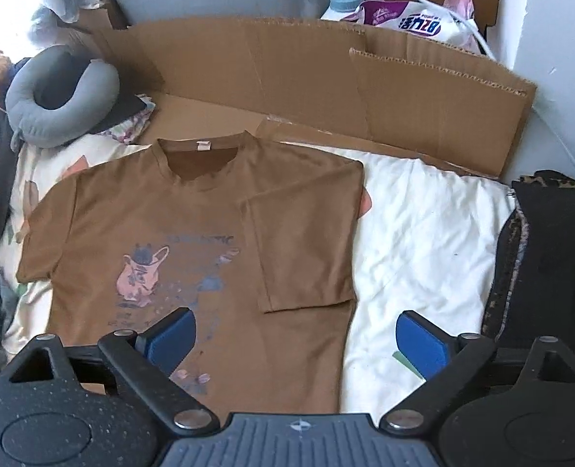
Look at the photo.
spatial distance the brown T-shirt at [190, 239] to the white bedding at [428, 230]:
14.4 in
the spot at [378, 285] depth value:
18.7 in
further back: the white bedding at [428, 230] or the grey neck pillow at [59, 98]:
the grey neck pillow
